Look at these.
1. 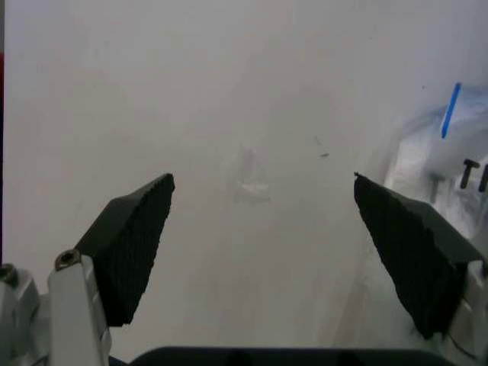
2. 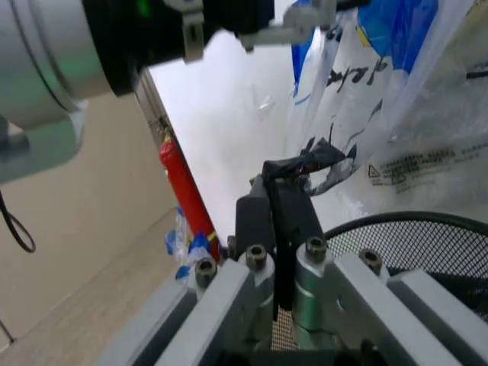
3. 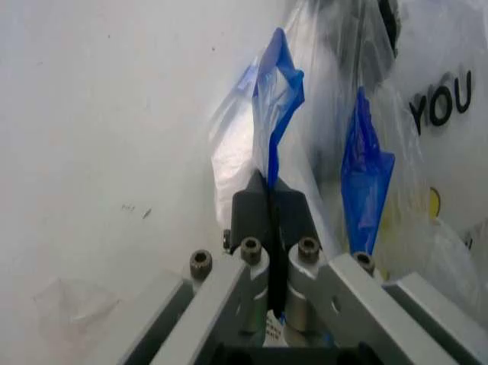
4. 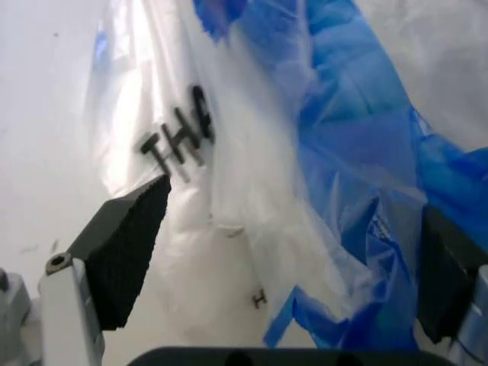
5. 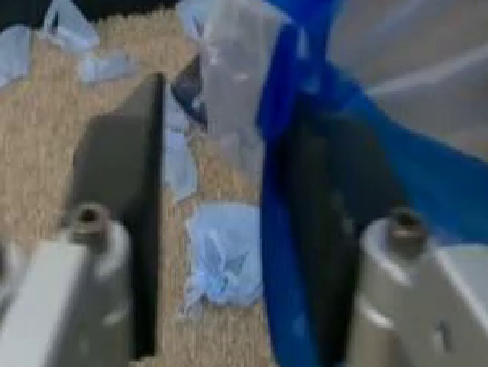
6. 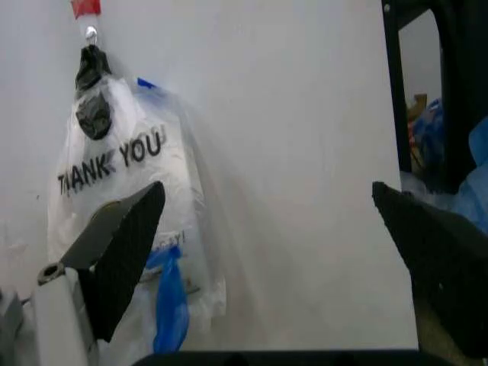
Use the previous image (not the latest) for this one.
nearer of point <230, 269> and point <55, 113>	Point <230, 269>.
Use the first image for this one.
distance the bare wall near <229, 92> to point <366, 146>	0.215 meters.
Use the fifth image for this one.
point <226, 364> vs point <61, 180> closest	Point <226, 364>.
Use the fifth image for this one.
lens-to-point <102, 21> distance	0.444 meters.
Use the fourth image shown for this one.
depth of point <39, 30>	0.195 meters.
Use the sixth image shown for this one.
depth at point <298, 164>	0.451 meters.
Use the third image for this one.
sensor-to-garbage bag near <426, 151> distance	0.257 meters.
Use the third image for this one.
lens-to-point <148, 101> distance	0.232 meters.
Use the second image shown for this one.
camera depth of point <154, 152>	2.153 meters.
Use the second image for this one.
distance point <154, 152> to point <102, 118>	0.438 meters.
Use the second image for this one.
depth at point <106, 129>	1.930 meters.
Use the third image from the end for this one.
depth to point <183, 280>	0.225 meters.
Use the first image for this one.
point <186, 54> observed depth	0.376 meters.
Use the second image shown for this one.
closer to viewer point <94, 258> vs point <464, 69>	Point <464, 69>.
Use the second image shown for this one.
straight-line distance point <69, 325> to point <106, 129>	1.054 meters.
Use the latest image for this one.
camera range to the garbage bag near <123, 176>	0.443 meters.
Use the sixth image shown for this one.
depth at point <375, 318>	0.469 meters.
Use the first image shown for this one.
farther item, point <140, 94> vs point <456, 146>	Point <140, 94>.
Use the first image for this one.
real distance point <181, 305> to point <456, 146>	0.455 meters.
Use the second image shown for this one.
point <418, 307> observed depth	0.066 meters.
